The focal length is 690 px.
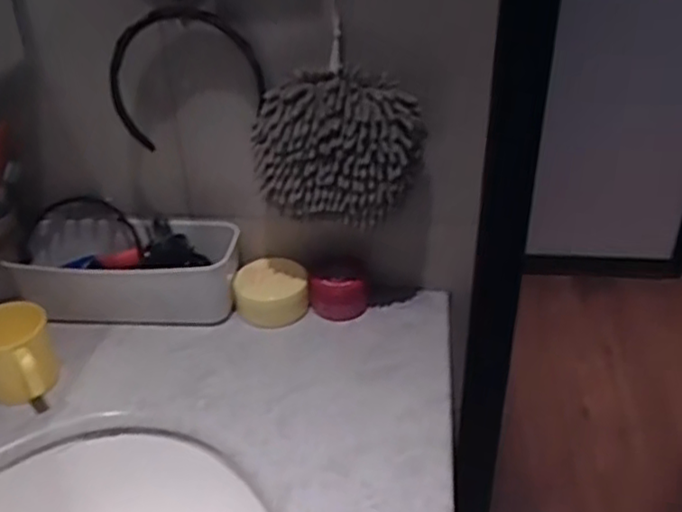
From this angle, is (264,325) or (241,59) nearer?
(241,59)

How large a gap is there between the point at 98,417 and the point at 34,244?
0.270 meters

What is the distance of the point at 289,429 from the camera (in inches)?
26.00

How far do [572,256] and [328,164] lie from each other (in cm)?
165.3

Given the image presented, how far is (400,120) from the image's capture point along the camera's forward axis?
660 millimetres

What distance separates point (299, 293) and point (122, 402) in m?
0.221

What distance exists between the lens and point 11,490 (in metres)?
0.671

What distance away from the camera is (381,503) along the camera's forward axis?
0.582m

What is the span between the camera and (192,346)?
30.31 inches

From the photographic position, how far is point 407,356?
0.737 m

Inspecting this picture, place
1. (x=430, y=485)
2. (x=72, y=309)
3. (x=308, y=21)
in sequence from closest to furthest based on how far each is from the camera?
(x=430, y=485) → (x=308, y=21) → (x=72, y=309)

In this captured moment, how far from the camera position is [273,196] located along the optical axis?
2.334ft

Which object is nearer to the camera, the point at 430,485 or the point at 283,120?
the point at 430,485

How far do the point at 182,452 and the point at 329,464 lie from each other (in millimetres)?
157

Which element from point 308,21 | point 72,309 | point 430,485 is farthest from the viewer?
point 72,309

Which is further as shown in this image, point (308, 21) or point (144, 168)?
point (144, 168)

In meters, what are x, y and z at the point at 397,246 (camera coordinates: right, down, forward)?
(0.063, -0.011, 0.775)

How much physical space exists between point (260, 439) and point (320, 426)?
59 mm

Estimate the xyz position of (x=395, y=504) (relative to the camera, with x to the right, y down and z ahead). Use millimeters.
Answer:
(46, 210, 583)

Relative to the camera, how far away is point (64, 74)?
2.369 feet

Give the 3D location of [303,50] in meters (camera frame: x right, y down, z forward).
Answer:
(-0.036, -0.200, 0.672)

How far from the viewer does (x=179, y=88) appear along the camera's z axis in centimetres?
71.8

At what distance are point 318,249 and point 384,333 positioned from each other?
0.124m
